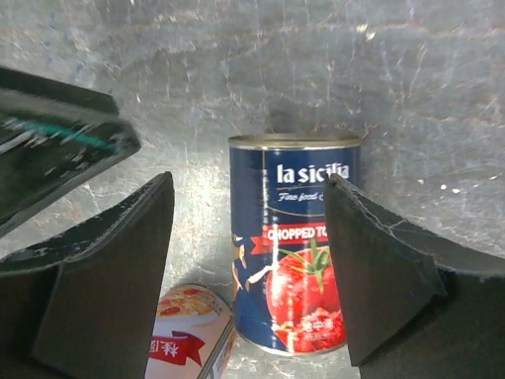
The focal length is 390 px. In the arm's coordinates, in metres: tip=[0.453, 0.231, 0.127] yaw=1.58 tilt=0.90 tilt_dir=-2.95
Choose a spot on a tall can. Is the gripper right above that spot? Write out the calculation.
Tall can: at (286, 309)
Going straight down, the gripper lands at: (265, 176)
Offset right in the picture ≈ 0.009 m
Offset up in the picture ≈ -0.065 m
Picture right, in the arm's axes = (cos(yaw), sin(yaw)) = (cos(1.58), sin(1.58)) = (-0.009, 1.000)
Picture up, in the arm's axes = (-sin(yaw), cos(yaw)) = (-1.000, -0.009)
Move = offset right × picture right + offset up × picture up = 0.009 × (-0.009, 1.000) + (-0.065) × (-1.000, -0.009) = (0.065, 0.010) m
New position = tip + move = (0.453, 0.231) + (0.065, 0.010) = (0.518, 0.241) m
Distance to move = √(0.065² + 0.010²) = 0.066 m
Lined up (within 0.02 m)? 0.066 ≥ 0.02, so no
